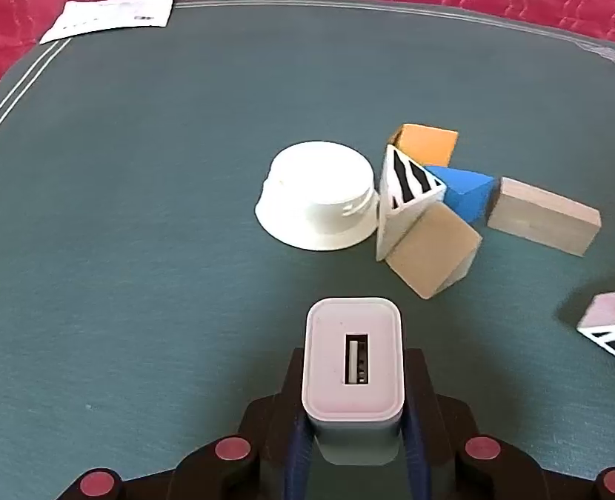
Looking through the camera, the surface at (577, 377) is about 17 cm away.
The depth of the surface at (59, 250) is 21 cm.
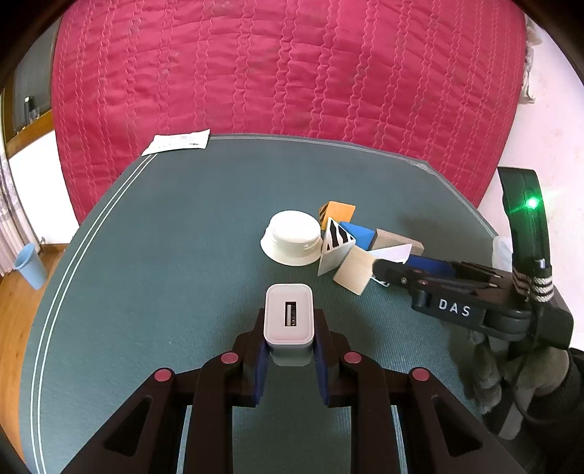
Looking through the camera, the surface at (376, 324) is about 18 cm away.
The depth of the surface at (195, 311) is 17 cm.
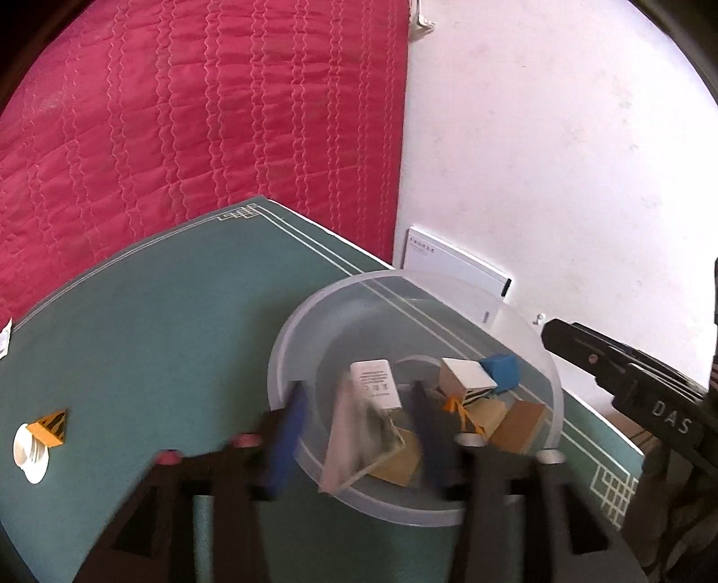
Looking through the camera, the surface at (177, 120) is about 34 cm away.
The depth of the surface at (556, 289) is 63 cm.
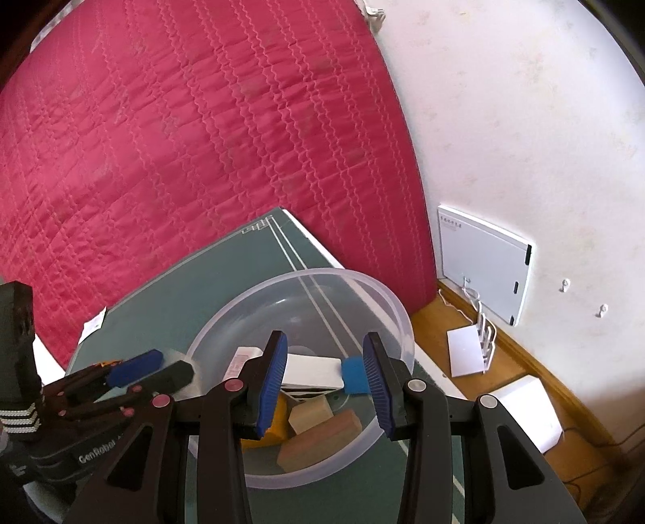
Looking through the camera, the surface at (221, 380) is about 23 cm away.
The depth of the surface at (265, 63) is 49 cm.
